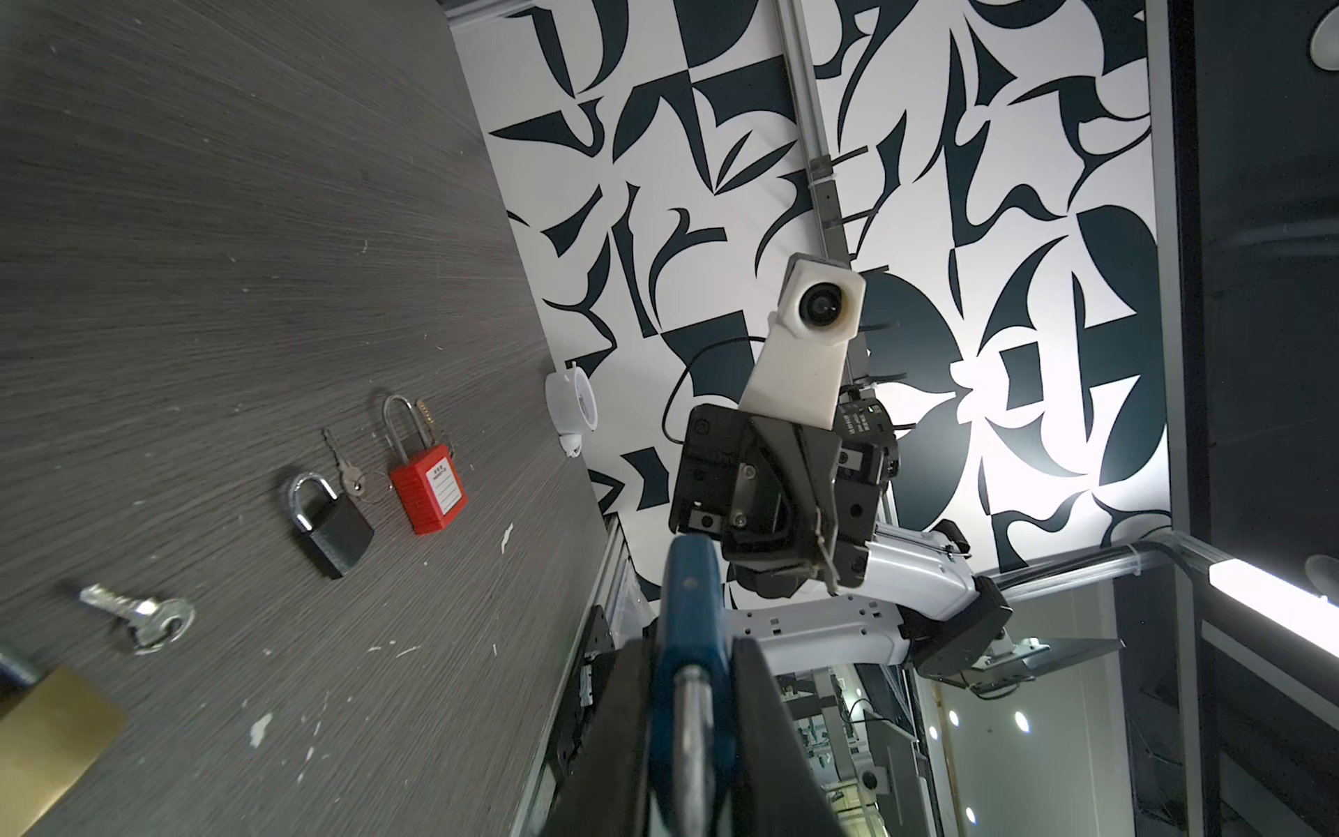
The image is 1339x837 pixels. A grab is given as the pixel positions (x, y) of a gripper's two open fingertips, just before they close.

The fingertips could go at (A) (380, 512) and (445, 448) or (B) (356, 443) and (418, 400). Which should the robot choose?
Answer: A

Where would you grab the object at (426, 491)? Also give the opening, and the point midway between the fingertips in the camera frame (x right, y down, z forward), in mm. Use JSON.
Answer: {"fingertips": [[378, 487], [436, 440]], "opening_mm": 71, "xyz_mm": [-187, 38, 317]}

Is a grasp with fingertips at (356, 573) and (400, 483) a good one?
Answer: No

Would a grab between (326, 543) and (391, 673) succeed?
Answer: No

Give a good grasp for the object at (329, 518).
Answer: [[285, 561], [347, 486]]

